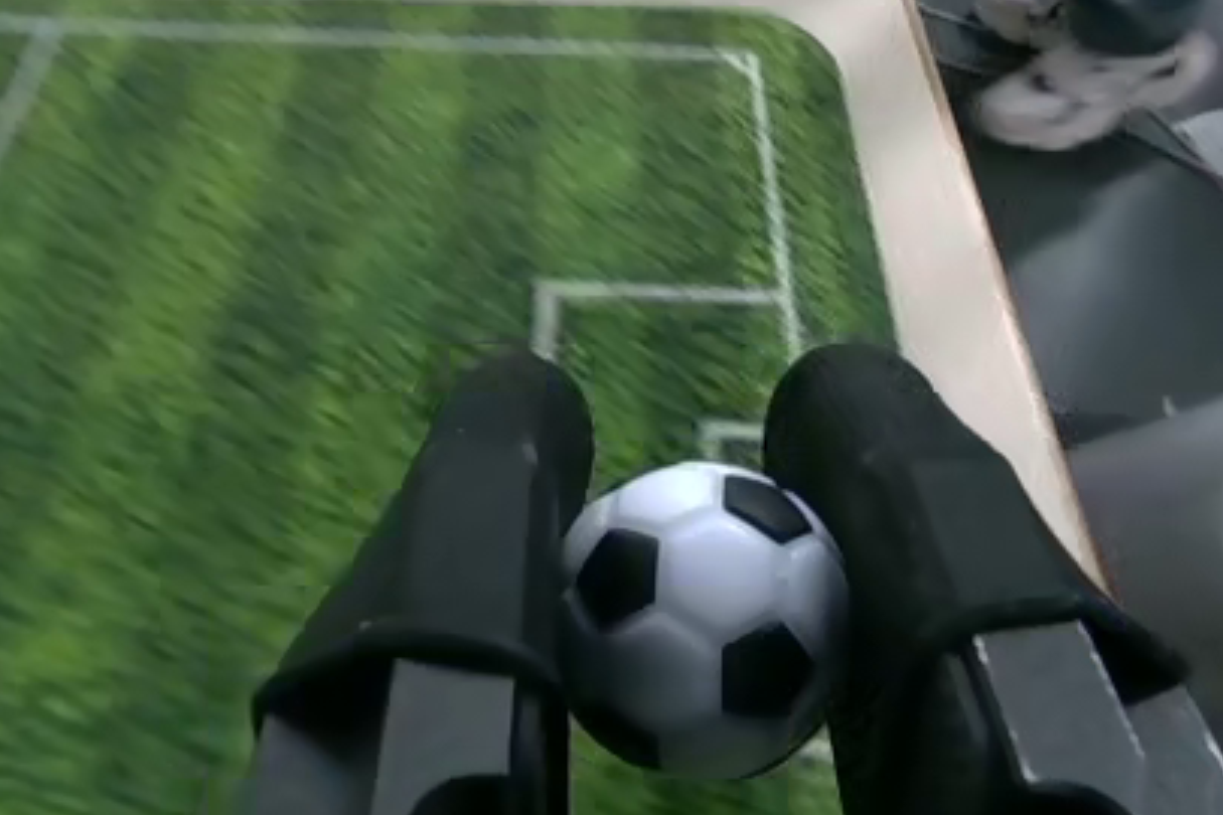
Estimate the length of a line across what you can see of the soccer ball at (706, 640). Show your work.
True size ≈ 2.1 cm
Edge pixels: (706, 463), (706, 777)
Size in pixels = 777 − 463 = 314 px
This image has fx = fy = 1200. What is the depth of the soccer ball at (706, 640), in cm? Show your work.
Depth = focal length × true size ÷ size in pixels = 1200 × 2.1 ÷ 314 = 8.0 cm
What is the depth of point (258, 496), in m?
0.131
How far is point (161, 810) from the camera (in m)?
0.108
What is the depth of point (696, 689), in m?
0.076
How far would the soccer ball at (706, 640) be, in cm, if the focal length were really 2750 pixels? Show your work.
Depth = focal length × true size ÷ size in pixels = 2750 × 2.1 ÷ 314 = 18.4 cm
